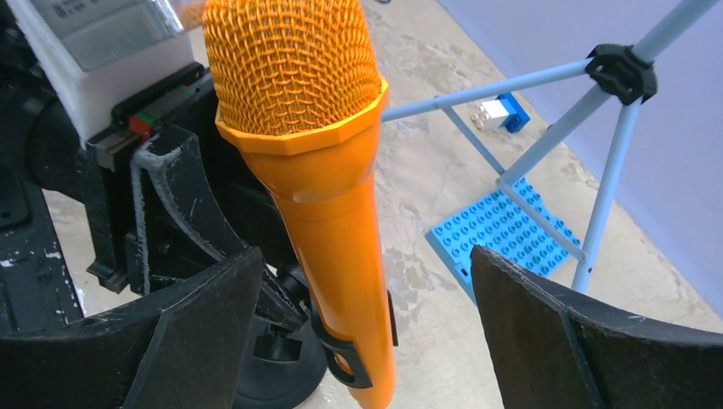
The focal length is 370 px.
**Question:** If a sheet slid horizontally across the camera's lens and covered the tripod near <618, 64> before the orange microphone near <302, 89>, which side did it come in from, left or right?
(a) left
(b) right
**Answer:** b

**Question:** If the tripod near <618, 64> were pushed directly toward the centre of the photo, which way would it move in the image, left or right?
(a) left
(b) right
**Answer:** a

